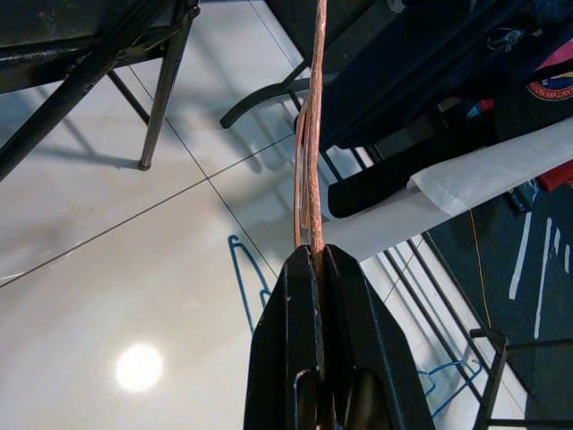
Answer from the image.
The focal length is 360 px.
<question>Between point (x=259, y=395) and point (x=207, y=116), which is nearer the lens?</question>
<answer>point (x=259, y=395)</answer>
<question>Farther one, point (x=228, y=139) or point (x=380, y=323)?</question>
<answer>point (x=228, y=139)</answer>
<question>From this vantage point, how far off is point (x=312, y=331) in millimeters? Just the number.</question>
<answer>69</answer>
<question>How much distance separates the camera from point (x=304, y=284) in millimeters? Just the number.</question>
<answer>81</answer>
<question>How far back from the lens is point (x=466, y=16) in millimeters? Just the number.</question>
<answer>552</answer>
